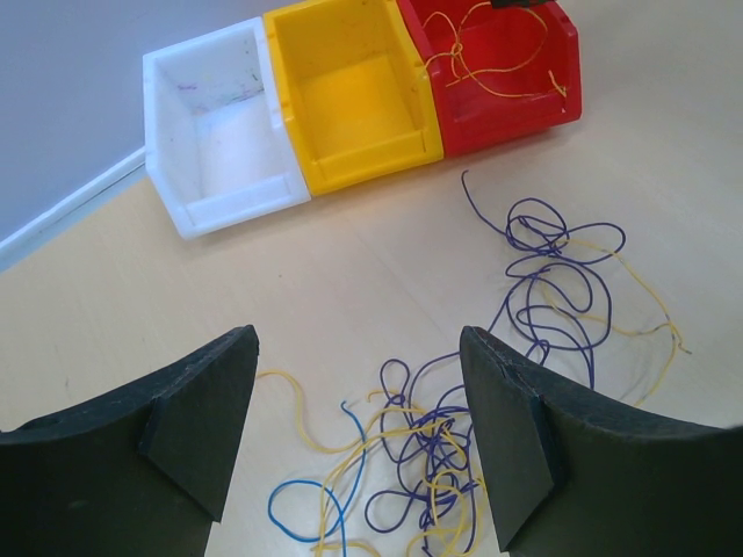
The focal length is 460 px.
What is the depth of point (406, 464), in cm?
32.5
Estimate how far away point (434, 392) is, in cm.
34.3
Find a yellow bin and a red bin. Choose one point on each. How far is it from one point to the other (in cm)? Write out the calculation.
Yellow bin: at (350, 70), depth ≈ 48.1 cm
Red bin: at (514, 87), depth ≈ 43.4 cm
Offset in the image plane ≈ 16.6 cm
Depth offset = 48.1 - 43.4 = 4.7 cm
Total distance = √(offset in the image plane² + depth offset²) = √(16.6² + 4.7²) = 17.3 cm
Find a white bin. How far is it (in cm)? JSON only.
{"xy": [223, 168], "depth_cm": 46.1}
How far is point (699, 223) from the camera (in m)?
0.359
